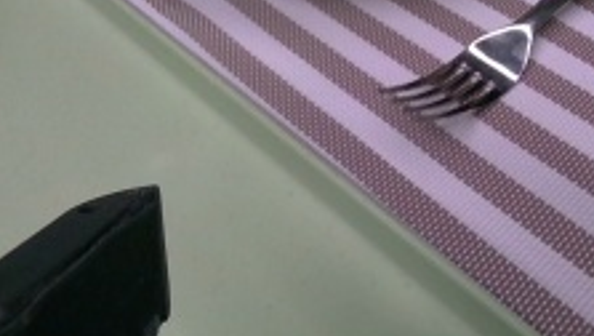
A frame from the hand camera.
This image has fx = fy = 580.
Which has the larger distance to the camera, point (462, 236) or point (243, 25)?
Point (243, 25) is further away.
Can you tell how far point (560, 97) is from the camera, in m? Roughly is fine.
Estimated at 0.19 m.
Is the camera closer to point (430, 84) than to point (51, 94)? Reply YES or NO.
YES
